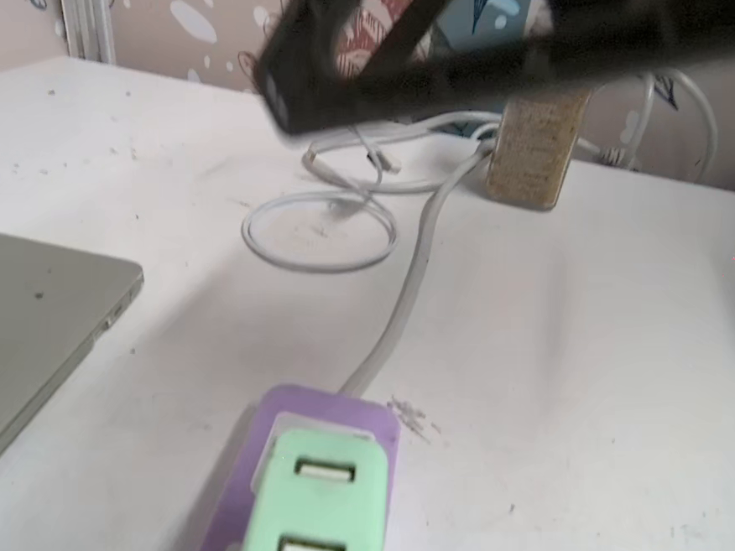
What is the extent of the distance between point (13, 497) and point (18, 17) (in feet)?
2.089

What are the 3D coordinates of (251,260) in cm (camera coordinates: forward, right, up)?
(32.1, -6.9, 0.7)

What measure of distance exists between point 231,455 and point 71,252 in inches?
5.89

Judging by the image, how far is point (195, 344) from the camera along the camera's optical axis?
25.4 centimetres

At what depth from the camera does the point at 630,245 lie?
395 millimetres

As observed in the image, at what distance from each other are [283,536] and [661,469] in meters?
0.187

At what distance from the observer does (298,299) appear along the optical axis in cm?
29.5

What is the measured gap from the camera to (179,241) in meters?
0.329

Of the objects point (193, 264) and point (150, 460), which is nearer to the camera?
point (150, 460)

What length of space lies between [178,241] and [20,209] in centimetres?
10.8

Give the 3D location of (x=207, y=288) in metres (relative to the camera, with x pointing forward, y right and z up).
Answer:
(0.293, -0.087, -0.007)

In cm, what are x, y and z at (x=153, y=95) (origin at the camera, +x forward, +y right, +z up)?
(55.5, -21.6, 16.7)

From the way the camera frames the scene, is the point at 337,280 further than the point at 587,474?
Yes

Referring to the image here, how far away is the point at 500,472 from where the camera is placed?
0.718ft

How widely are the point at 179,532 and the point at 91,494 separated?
35 millimetres

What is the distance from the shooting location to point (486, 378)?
26.3cm

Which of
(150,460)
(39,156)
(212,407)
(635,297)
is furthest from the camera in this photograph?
(39,156)

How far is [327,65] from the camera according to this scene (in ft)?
0.309

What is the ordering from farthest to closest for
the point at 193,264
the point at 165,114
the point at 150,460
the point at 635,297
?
the point at 165,114 > the point at 635,297 > the point at 193,264 > the point at 150,460

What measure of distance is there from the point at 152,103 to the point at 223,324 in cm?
34.2

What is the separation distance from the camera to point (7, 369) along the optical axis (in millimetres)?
206

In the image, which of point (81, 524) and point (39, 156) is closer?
point (81, 524)

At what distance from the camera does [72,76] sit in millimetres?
577
